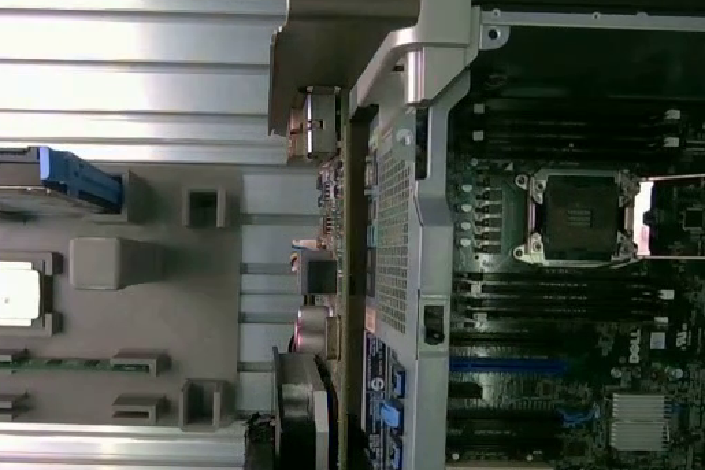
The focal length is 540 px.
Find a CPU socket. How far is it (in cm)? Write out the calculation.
Pixel: (579, 210)
Endpoints: (526, 217), (633, 219)
Size in pixels = √((633 - 526)² + (219 - 217)²) = 107 px
Physical size ≈ 8.3 cm
Distance from the camera = focal length × physical size / size in pixels = 540 × 8.3 / 107 = 41.9 cm
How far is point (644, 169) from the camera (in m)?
0.413
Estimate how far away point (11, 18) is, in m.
0.428
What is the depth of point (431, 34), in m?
0.263
